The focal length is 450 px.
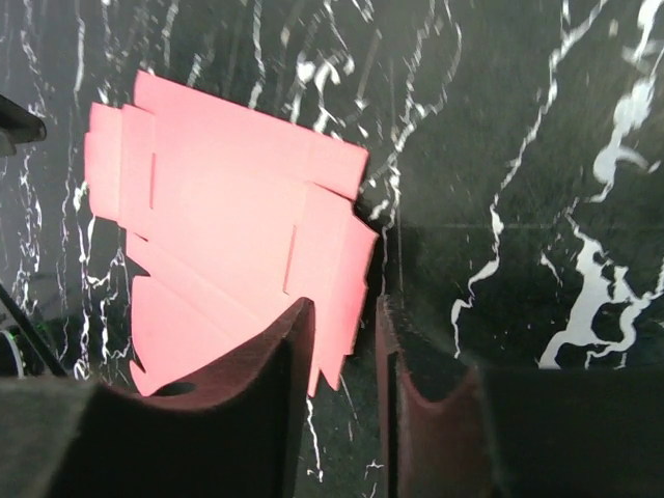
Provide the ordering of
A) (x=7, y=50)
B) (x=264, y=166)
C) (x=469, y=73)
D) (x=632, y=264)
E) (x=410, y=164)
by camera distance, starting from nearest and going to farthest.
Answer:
(x=632, y=264)
(x=469, y=73)
(x=410, y=164)
(x=264, y=166)
(x=7, y=50)

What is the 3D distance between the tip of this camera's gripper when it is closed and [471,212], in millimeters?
56

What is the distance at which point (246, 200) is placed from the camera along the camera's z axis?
0.763 feet

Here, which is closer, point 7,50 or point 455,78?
point 455,78

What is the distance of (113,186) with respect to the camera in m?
0.30

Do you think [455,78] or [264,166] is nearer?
[455,78]

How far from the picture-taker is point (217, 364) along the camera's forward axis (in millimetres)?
90

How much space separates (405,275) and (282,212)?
70 millimetres

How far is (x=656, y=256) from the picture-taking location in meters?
0.12

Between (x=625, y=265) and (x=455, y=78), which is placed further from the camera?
(x=455, y=78)

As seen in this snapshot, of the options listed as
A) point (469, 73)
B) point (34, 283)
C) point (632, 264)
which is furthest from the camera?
point (34, 283)

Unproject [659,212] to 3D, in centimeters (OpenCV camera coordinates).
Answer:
(9.2, -1.0, 11.9)

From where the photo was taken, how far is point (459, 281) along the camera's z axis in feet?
0.54

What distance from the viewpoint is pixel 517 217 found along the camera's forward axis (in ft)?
0.48

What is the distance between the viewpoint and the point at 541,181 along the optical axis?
13.9 centimetres

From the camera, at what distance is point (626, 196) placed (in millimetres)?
124

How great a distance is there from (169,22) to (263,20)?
0.08 metres

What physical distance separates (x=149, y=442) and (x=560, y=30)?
147mm

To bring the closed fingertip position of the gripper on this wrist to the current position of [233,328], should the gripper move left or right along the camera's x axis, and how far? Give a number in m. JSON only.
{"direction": "left", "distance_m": 0.058}

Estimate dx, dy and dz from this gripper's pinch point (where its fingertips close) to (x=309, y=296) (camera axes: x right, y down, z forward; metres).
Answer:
(-0.014, 0.003, 0.062)

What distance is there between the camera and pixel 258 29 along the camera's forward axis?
0.688ft

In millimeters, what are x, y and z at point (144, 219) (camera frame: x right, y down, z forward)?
(-119, -19, 296)

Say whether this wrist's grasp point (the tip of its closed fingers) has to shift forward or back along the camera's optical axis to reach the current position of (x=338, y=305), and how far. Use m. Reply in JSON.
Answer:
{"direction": "forward", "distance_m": 0.050}

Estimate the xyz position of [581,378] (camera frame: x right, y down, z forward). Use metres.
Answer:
(0.019, 0.010, 0.032)

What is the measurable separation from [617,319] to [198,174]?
0.21 metres

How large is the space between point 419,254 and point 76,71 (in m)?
0.30

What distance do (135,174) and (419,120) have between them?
19.9 cm
